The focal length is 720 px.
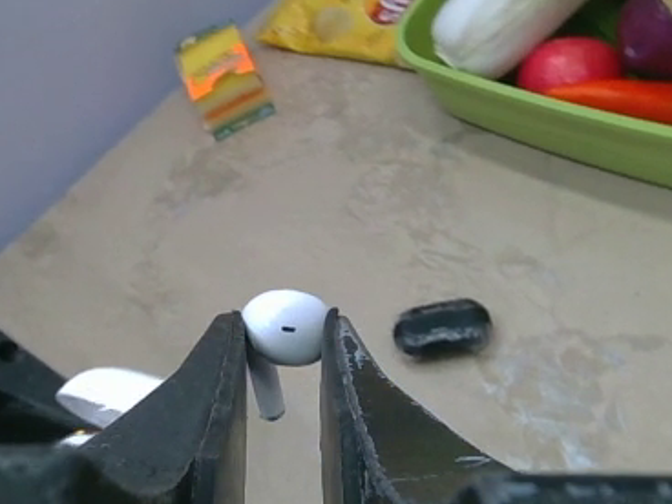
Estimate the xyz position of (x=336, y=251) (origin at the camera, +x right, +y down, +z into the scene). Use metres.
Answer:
(0.000, -0.001, 0.588)

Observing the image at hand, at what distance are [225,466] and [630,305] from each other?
1.482ft

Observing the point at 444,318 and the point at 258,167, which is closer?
the point at 444,318

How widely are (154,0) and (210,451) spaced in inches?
31.26

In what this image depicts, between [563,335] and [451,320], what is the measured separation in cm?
7.3

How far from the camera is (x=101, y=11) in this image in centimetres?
74.5

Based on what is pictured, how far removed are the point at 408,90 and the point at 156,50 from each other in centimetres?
31.3

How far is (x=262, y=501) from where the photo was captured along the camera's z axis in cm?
47.3

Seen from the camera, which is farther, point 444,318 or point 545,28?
point 545,28

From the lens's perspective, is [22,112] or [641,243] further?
[22,112]

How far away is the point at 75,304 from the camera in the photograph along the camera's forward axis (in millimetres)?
642

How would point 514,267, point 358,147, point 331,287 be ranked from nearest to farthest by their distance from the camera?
1. point 514,267
2. point 331,287
3. point 358,147

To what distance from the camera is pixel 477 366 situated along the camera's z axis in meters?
0.487

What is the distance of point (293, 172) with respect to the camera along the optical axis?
66.2cm

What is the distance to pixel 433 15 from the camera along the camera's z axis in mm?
631

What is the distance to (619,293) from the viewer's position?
1.605 feet

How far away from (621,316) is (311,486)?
0.231 meters

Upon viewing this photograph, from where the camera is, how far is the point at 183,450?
0.256ft

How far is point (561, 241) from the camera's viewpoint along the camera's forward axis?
20.79 inches

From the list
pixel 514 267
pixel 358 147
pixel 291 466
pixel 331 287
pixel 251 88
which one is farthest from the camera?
pixel 251 88

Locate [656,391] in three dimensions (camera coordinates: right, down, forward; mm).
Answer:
(192, 84, 442)

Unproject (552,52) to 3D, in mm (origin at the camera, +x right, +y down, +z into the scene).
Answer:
(158, -147, 533)

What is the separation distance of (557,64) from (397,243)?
0.580 ft
